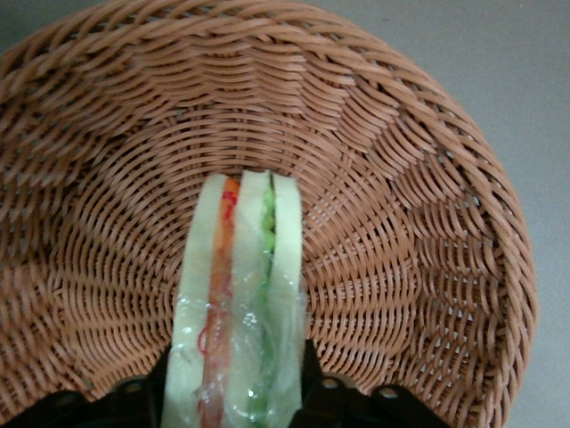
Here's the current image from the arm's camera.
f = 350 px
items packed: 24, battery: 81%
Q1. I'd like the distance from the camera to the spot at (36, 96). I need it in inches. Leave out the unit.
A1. 5.9

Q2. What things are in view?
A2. A wrapped sandwich, a woven basket, black gripper fingers and a grey surface are in view.

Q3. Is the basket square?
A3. No, the basket is round.

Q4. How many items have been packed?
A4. 24 items have been packed.

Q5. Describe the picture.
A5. A black gripper is at a sandwich in clear wrapping, over a round brown woven basket on a grey surface.

